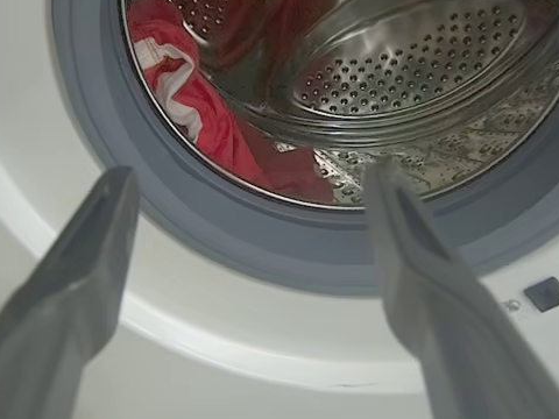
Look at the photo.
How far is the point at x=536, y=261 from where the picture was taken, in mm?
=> About 373 millimeters from the camera.
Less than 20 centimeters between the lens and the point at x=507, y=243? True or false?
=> false
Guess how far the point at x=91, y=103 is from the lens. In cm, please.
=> Close to 34.1 centimeters.
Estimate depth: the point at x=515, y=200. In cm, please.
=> About 36.3 centimeters.
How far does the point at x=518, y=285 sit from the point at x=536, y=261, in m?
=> Roughly 0.023 meters in a straight line.
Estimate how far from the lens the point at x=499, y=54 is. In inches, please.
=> Somewhere near 27.0 inches.
